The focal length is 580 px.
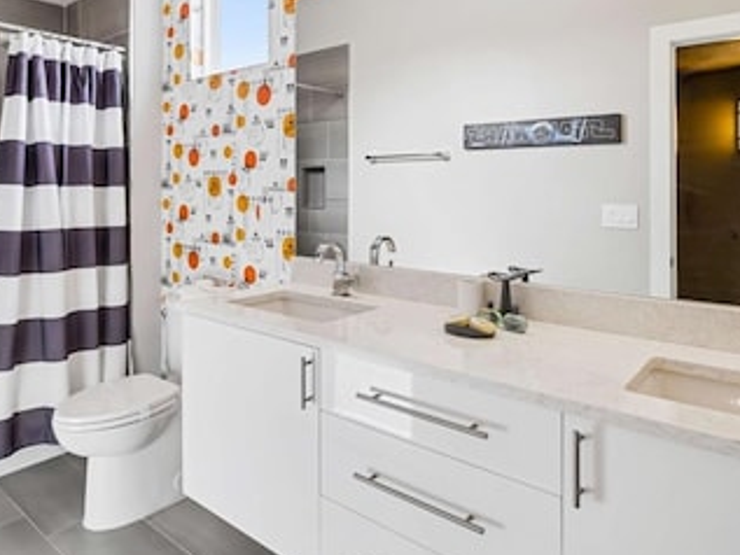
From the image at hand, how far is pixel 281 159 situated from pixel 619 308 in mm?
1314

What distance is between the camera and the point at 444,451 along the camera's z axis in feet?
4.32

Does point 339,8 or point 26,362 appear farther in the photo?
point 26,362

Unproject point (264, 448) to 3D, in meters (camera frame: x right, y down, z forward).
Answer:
(-0.30, 0.46, 1.69)

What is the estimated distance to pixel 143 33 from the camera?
2571 mm

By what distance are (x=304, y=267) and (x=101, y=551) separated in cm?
117

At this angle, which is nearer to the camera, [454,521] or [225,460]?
[454,521]

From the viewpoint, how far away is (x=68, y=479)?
249 centimetres

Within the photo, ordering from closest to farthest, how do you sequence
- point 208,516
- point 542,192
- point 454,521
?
point 454,521 < point 542,192 < point 208,516

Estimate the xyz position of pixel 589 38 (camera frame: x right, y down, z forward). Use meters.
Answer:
(0.58, -0.64, 1.49)

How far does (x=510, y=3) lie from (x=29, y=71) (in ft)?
6.35

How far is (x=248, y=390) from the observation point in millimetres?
1705

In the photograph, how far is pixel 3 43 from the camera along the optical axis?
246cm

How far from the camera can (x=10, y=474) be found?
2509 millimetres

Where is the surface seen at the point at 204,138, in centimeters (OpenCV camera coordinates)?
(-76, -64, 252)

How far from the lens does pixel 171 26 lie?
2589 mm

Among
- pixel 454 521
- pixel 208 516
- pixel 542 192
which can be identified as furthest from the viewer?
pixel 208 516

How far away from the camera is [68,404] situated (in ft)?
7.06

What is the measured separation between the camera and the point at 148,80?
2.63 meters

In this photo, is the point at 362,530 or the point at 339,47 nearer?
the point at 362,530

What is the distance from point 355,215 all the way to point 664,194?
3.22ft

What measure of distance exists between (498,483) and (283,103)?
61.1 inches

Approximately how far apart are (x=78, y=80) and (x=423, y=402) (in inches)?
82.8
